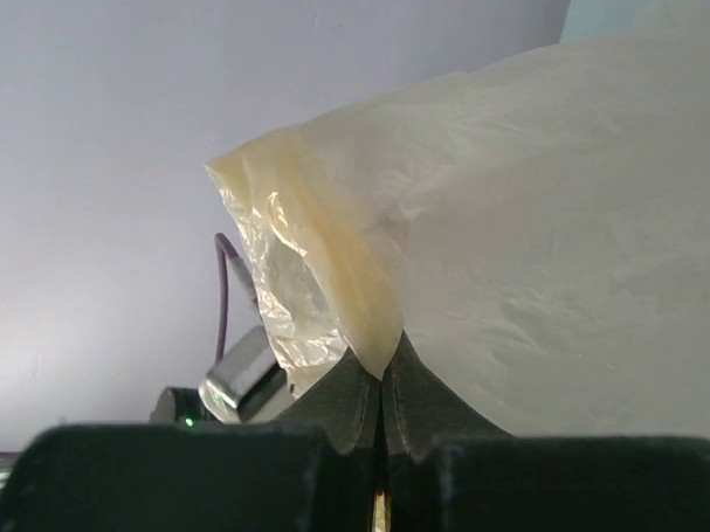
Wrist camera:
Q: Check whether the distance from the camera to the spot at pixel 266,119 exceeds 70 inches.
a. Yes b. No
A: b
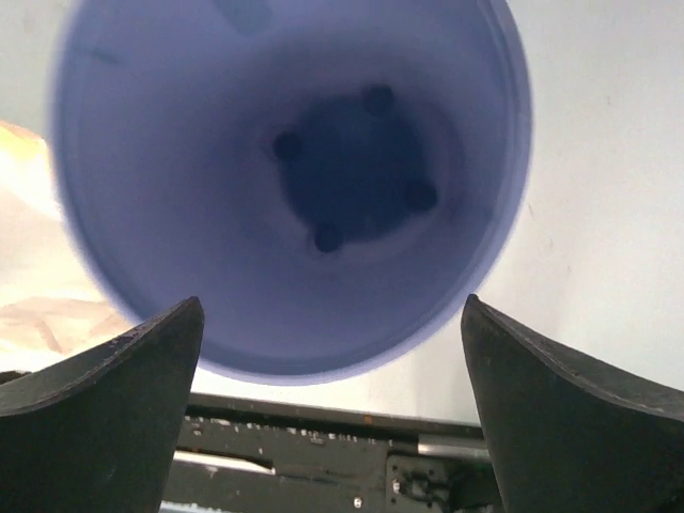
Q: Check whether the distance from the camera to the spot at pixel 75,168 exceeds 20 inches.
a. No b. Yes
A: a
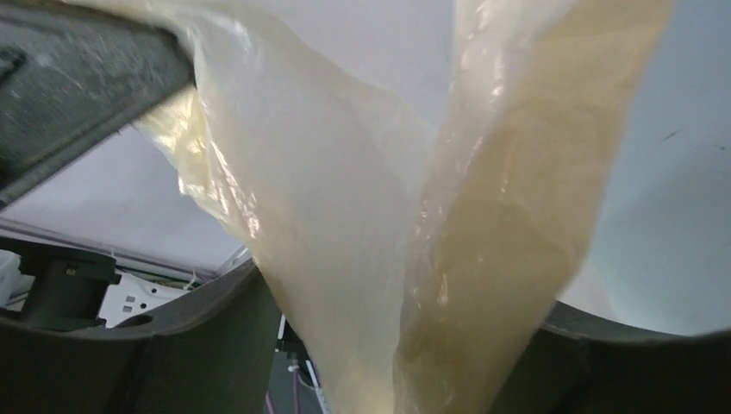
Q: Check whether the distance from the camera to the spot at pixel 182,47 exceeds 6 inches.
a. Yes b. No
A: b
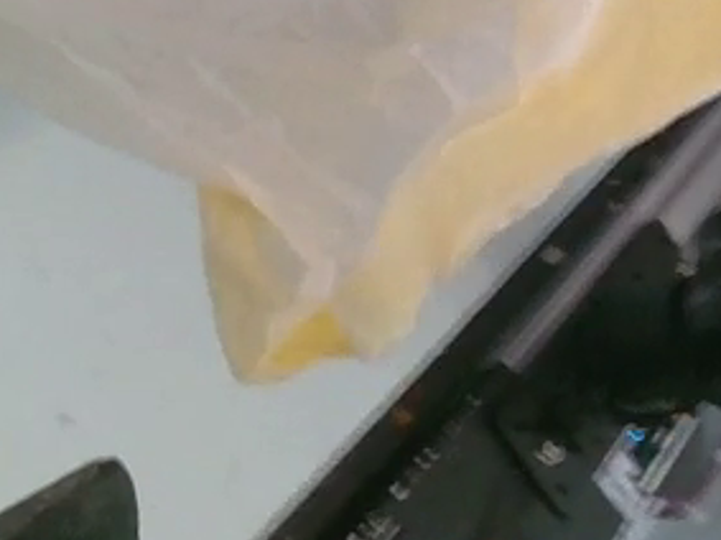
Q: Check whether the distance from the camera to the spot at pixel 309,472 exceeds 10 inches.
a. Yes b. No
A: a
